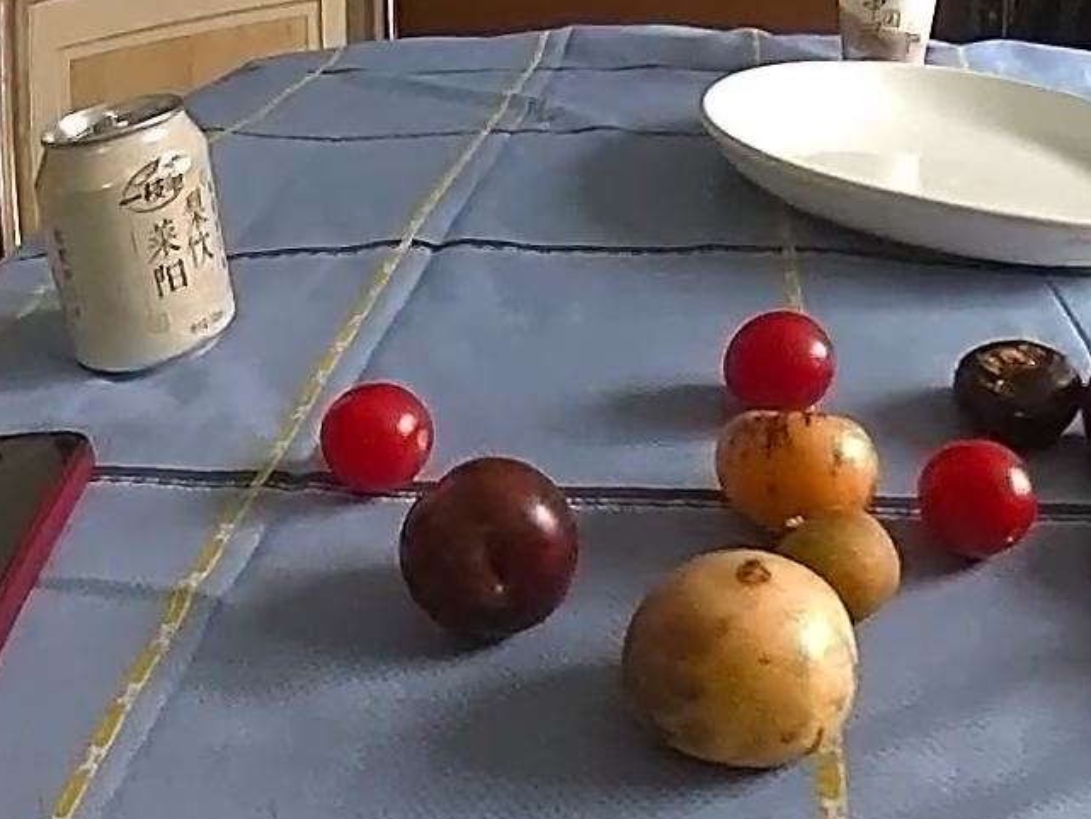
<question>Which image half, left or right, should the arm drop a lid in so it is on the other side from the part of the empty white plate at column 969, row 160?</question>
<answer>left</answer>
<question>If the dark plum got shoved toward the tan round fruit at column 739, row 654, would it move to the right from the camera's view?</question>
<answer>yes</answer>
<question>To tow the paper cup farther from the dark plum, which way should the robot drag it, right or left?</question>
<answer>right</answer>
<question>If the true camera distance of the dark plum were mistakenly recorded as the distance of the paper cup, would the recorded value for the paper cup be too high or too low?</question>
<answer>too low</answer>
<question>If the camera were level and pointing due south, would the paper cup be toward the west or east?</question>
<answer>west</answer>
